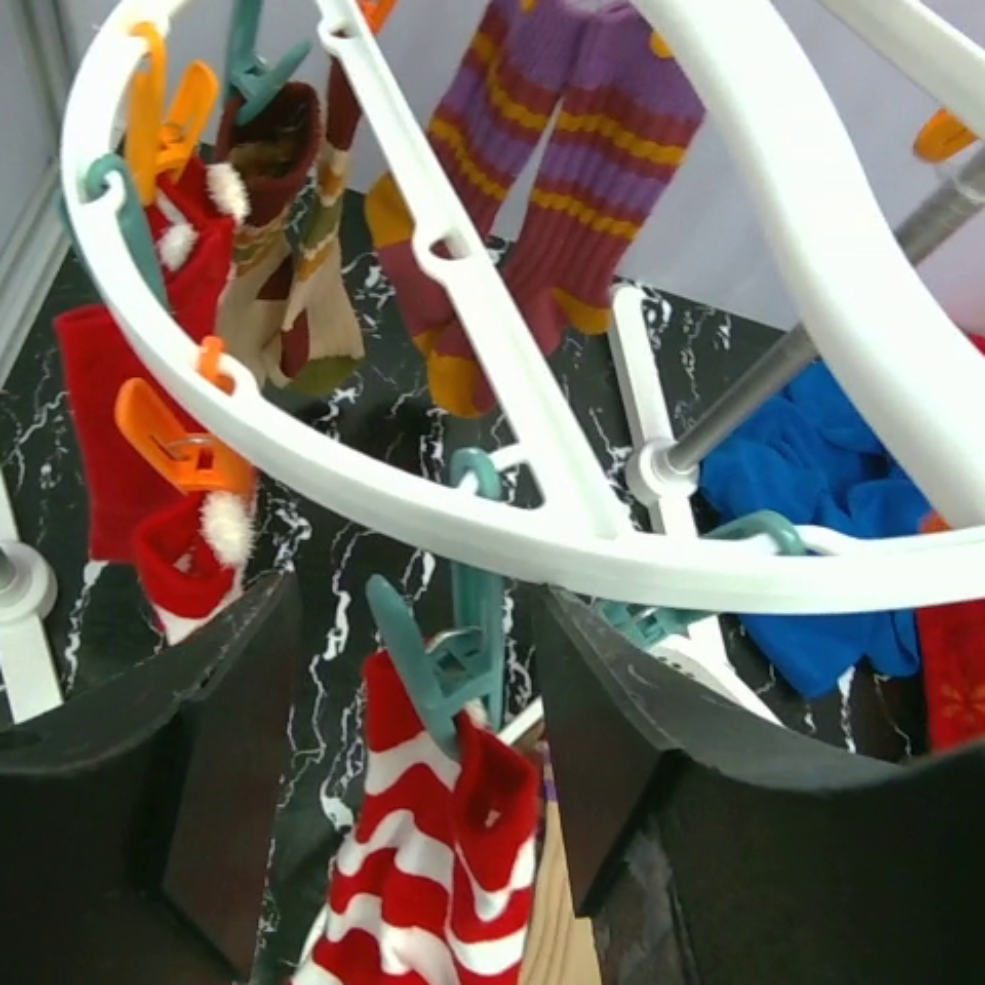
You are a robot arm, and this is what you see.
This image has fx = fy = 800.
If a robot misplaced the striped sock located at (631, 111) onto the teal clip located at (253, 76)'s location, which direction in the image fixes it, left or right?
right
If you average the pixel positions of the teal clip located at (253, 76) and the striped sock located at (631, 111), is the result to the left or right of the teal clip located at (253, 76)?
right
